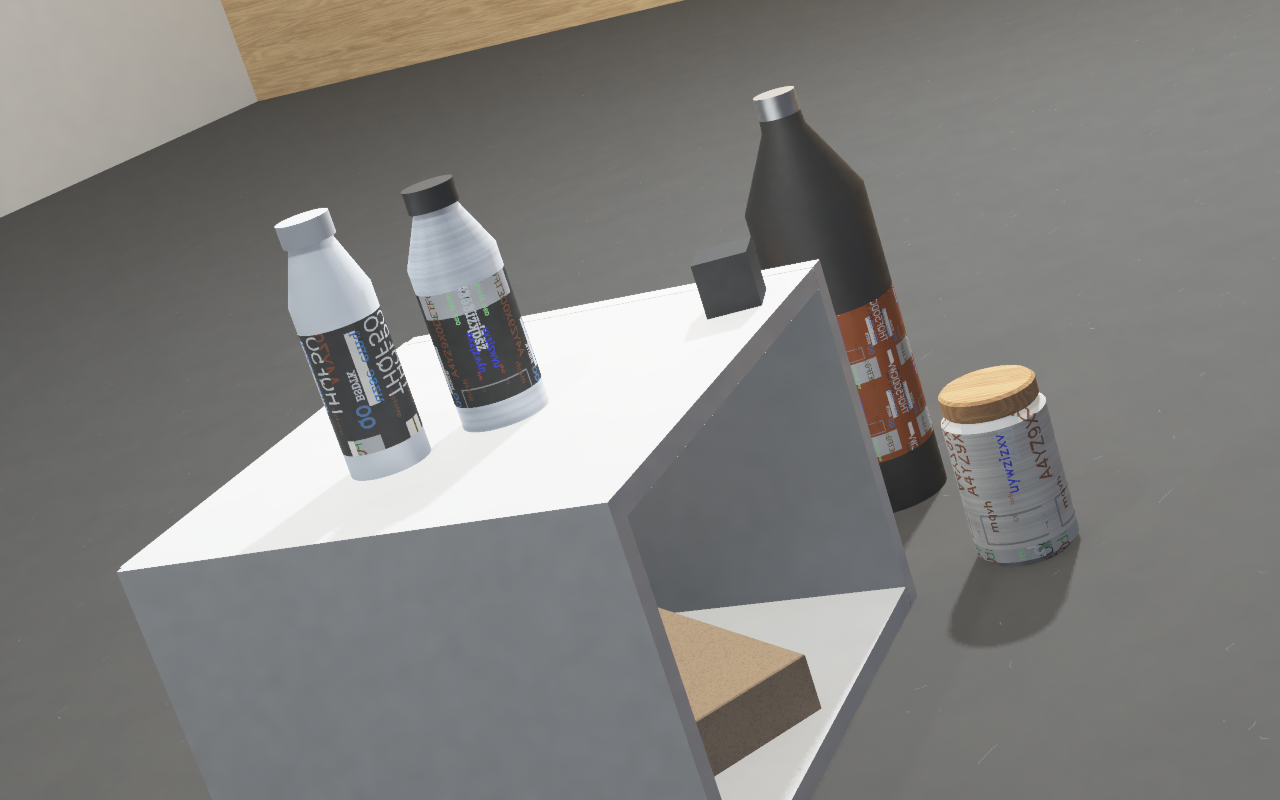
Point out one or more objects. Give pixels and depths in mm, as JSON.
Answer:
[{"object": "bottle", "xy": [470, 311], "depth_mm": 1100}]

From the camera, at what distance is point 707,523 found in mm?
1339

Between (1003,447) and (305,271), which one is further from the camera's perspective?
(1003,447)

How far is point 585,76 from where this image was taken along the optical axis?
13.416 feet

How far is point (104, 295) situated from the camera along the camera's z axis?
338.3cm

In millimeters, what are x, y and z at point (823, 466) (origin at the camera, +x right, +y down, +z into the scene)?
(117, 43, 1290)

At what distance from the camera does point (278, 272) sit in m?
3.09

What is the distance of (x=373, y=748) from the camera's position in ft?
3.50

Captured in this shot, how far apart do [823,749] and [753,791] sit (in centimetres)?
5.3

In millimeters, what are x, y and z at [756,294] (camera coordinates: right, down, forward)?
(69, -62, 1191)

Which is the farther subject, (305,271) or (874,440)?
(874,440)

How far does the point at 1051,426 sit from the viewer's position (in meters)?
1.30

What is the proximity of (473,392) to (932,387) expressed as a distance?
0.67 meters

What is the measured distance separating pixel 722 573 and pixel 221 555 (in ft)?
1.32

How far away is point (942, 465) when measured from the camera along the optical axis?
4.876ft

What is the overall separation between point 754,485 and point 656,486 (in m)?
0.07

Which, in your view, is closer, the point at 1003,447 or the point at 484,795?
the point at 484,795

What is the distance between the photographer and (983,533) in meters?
1.31
